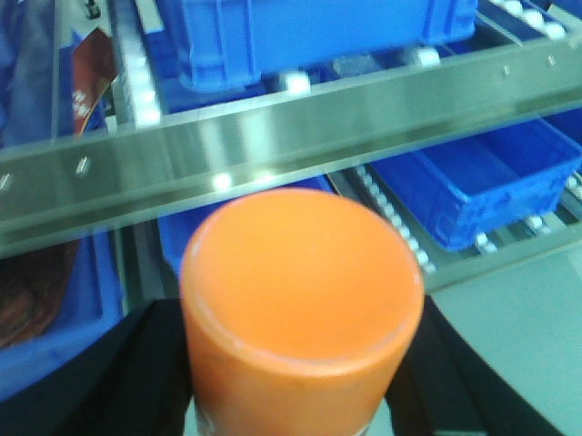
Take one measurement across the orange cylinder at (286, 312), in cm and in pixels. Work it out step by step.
Real size ≈ 4.4 cm
Edges: (183, 312), (422, 312)
Apparent size = 422 − 183 = 239 px
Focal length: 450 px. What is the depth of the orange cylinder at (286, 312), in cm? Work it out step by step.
Distance = focal length × real size / apparent size = 450 × 4.4 / 239 = 8.3 cm
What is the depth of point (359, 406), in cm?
8.4
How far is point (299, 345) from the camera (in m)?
0.08
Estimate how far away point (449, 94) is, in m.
0.49
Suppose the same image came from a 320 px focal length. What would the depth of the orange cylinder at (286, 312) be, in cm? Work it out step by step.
Distance = focal length × real size / apparent size = 320 × 4.4 / 239 = 5.9 cm
